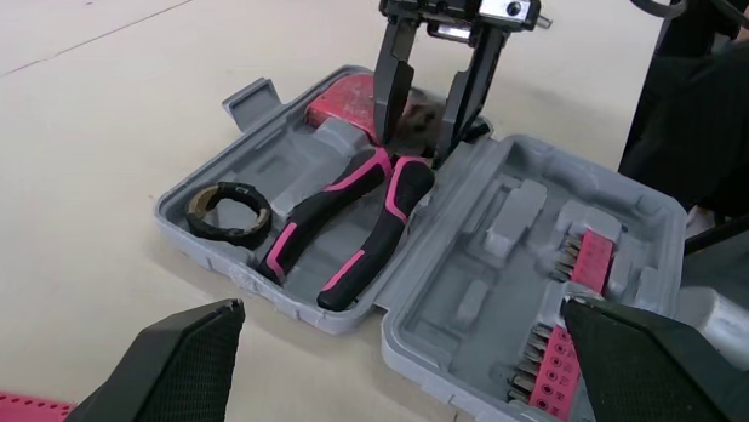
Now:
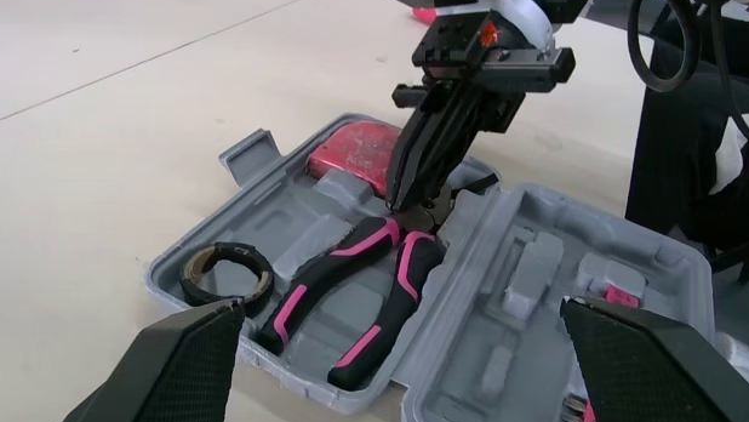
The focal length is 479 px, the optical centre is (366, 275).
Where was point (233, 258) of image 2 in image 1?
[234, 197]
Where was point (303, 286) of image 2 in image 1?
[297, 220]
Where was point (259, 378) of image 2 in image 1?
[257, 303]
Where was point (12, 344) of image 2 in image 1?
[37, 268]
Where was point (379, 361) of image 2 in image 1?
[363, 285]
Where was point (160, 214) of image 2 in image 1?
[168, 157]
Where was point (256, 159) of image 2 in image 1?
[257, 106]
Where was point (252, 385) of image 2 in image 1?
[250, 308]
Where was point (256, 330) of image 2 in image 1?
[254, 260]
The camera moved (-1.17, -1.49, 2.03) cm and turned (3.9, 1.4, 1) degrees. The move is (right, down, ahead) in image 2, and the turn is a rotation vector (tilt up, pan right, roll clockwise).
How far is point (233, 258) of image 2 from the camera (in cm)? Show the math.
Match in image 1: (234, 197)
Lens distortion: small
Without the rotation = (234, 197) rotated by (-3.9, -1.4, -1) degrees = (221, 232)
Disparity in y = 232 - 258 = -26 px
Pixels from centre = 232 - 275 = -43 px
Depth = (focal length * move down - pixels from centre * move ahead) / disparity = (479 * (-1.49) - (-43) * 2.03) / (-26) = (-713.71 - (-87.29)) / (-26) = -626.42 / (-26) = 24.1 cm
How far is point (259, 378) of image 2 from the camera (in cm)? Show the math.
Match in image 1: (257, 303)
Lens distortion: small
Without the rotation = (257, 303) rotated by (-3.9, -1.4, -1) degrees = (245, 338)
Disparity in y = 338 - 378 = -40 px
Pixels from centre = 338 - 275 = 63 px
Depth = (focal length * move down - pixels from centre * move ahead) / disparity = (479 * (-1.49) - 63 * 2.03) / (-40) = (-713.71 - 127.89) / (-40) = -841.6 / (-40) = 21.0 cm
